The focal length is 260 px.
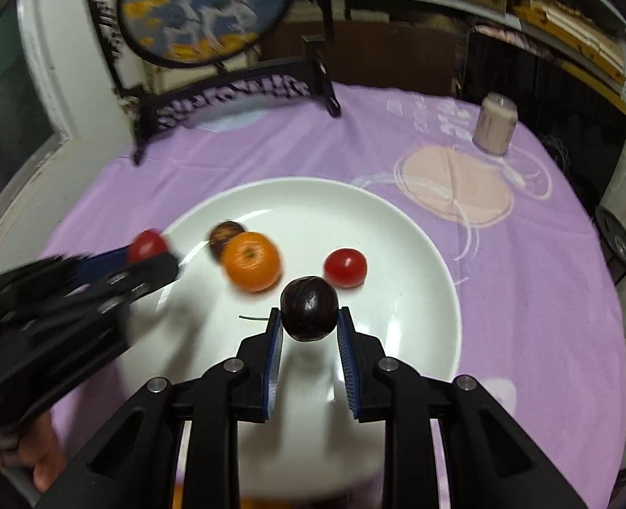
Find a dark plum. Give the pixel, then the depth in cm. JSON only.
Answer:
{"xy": [309, 314], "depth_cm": 11.1}

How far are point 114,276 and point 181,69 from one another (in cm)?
42.7

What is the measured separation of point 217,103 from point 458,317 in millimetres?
497

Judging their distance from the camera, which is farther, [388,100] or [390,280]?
[388,100]

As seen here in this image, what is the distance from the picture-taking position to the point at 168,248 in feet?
0.477

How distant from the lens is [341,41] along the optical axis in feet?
2.538

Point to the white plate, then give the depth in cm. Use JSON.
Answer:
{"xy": [421, 244], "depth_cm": 19.0}

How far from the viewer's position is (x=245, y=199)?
0.790ft

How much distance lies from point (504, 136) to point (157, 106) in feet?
1.975

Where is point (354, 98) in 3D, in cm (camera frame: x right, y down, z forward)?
(8.3, -30.9, 44.4)

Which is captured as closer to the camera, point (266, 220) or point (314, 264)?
point (314, 264)

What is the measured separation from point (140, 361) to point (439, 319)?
0.223 m

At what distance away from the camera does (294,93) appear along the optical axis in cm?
42.6

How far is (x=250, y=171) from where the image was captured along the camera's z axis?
310 mm

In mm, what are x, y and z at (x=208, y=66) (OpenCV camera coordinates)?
(-180, -323, 334)

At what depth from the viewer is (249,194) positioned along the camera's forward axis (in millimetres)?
241

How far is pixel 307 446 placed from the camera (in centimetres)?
13.5

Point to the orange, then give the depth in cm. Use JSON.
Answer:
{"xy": [253, 261], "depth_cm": 18.3}

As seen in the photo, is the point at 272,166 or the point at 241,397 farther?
the point at 272,166

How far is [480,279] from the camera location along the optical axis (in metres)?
0.201
